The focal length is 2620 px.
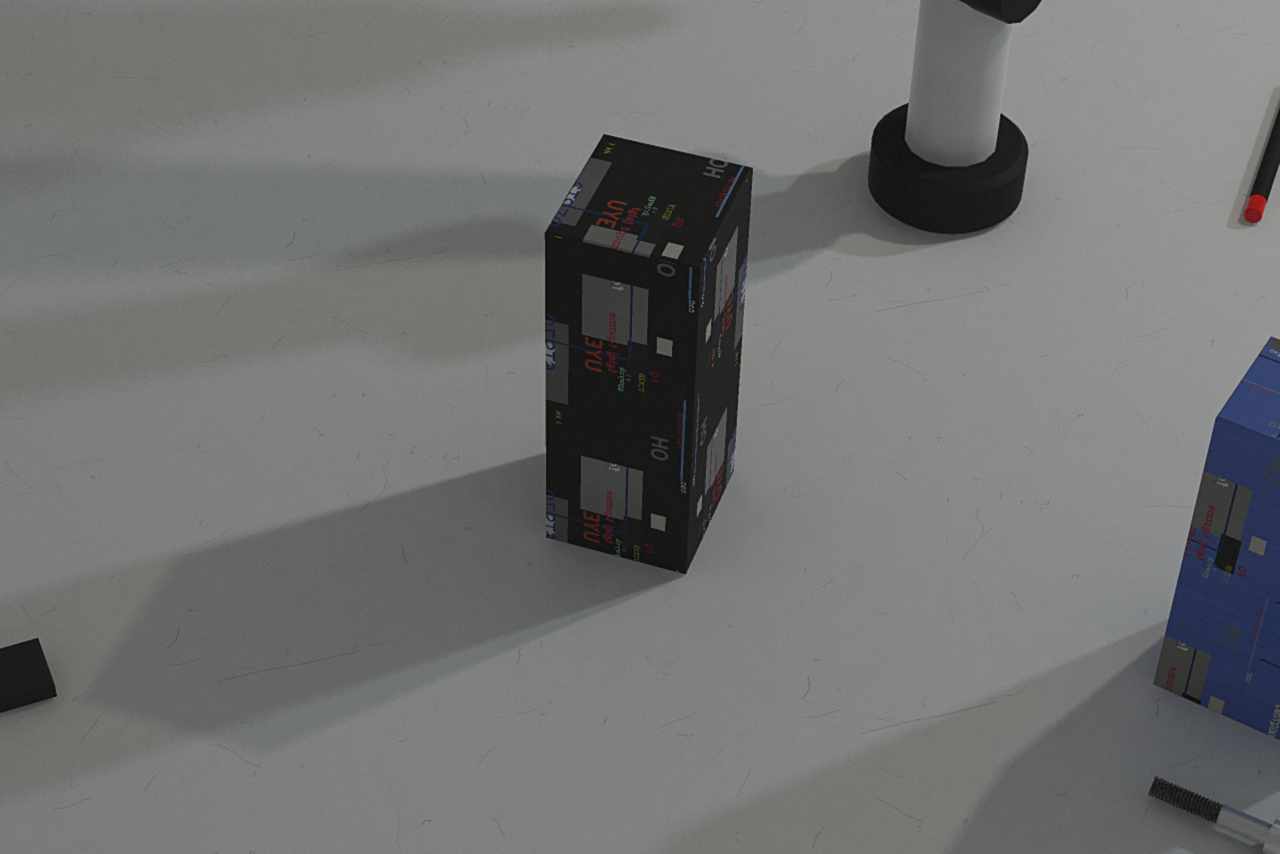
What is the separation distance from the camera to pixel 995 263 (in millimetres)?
1391

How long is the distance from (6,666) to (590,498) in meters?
0.272

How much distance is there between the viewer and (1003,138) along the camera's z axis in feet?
4.638

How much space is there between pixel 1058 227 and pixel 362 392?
391 millimetres

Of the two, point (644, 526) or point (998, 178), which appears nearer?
point (644, 526)

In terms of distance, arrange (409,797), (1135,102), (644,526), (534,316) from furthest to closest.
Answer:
(1135,102), (534,316), (644,526), (409,797)

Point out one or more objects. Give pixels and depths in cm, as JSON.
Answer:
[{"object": "box", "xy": [644, 349], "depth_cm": 113.4}]

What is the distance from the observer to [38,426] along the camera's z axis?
4.213 feet

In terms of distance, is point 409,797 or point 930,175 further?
point 930,175

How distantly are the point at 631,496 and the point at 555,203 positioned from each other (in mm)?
274

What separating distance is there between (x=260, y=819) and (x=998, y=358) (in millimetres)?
458

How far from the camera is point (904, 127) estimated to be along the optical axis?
55.87 inches

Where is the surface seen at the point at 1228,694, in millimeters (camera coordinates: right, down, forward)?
(259, 118, 1154)

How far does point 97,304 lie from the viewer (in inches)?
53.21

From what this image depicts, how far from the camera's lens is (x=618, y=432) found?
1.172 m

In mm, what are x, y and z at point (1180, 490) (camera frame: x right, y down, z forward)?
(262, 31, 1268)

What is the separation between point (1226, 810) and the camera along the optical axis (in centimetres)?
110.9

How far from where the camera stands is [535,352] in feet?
4.369
